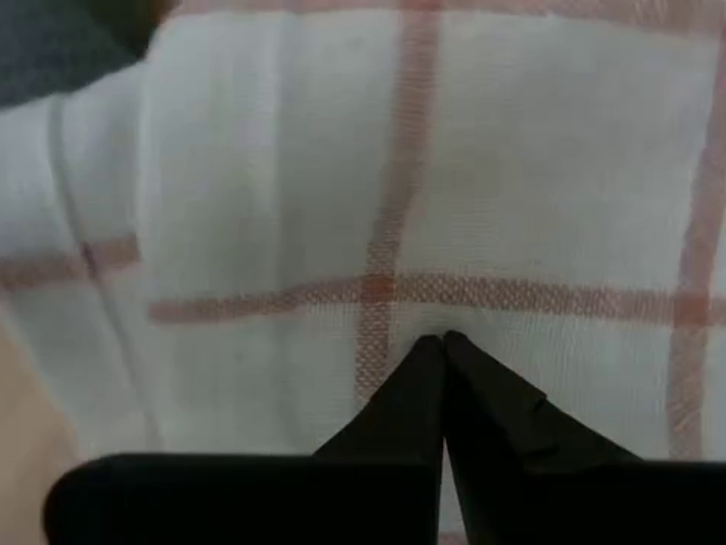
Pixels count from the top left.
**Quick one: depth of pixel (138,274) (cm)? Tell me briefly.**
Pixel (138,274) is at a depth of 12.6cm.

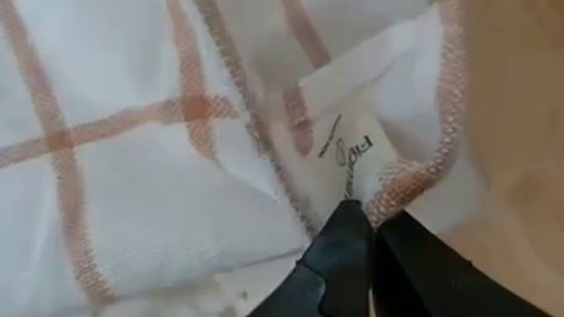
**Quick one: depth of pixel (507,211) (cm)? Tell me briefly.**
Pixel (507,211) is at a depth of 18.1cm.

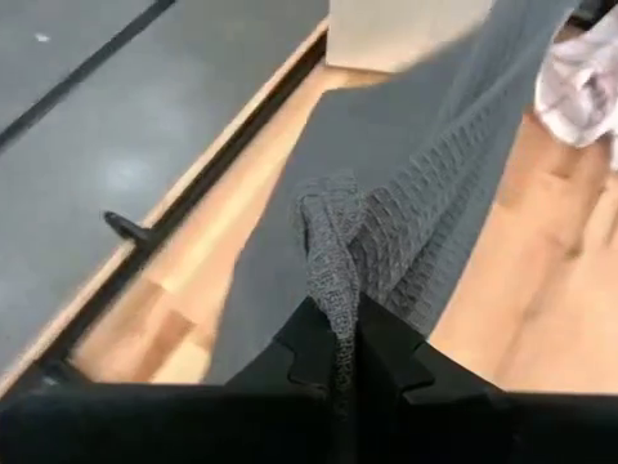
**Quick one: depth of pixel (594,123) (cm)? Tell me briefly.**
Pixel (594,123) is at a depth of 63.5cm.

